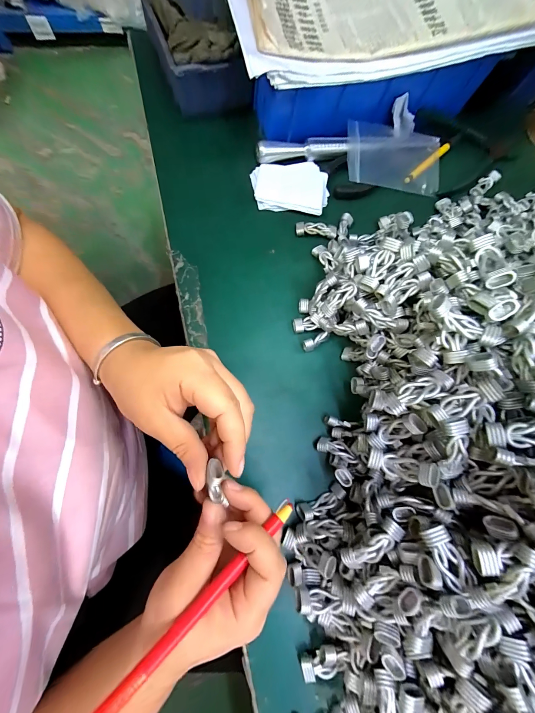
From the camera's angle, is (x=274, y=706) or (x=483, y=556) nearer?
(x=483, y=556)

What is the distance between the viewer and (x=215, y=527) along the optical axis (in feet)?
0.619

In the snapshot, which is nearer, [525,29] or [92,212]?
[525,29]

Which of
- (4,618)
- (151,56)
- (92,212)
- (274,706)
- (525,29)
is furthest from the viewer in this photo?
(92,212)

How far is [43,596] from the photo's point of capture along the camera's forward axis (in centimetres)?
17.3

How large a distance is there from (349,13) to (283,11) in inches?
2.57

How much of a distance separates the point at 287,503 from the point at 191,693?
1073 millimetres

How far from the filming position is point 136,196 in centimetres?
114.7

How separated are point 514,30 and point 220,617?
1.723 feet

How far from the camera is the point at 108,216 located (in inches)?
43.62

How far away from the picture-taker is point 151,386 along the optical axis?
0.174 meters

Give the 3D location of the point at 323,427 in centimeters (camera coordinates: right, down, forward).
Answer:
(5.3, 6.7, 27.1)

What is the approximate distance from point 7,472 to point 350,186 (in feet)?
1.323

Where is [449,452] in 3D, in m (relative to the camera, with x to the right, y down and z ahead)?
(0.114, 0.059, 0.179)

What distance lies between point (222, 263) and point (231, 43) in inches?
8.70

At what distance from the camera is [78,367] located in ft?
0.690

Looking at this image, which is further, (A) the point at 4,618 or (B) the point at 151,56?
(B) the point at 151,56

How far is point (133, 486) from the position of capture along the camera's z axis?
12.77 inches

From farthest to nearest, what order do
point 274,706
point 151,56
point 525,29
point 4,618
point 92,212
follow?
point 92,212 > point 151,56 > point 525,29 > point 274,706 > point 4,618

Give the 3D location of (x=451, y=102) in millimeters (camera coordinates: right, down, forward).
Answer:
(227, -316, 341)

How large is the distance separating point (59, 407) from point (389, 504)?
0.790 feet

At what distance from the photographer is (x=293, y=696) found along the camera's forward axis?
0.726 feet

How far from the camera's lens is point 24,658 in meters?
0.158
